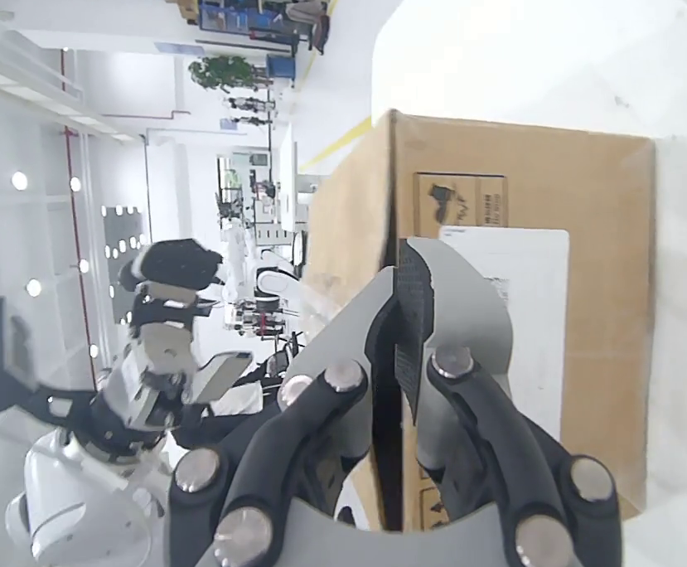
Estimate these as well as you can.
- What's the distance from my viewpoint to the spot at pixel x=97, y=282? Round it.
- 7.03 m
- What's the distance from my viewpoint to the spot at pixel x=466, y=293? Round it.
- 0.10 m
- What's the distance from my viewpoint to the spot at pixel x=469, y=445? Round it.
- 0.08 m
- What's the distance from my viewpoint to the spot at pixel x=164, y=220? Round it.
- 7.03 m
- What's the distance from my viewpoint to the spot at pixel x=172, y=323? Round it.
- 0.34 m
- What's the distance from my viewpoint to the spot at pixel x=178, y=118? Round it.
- 6.75 m
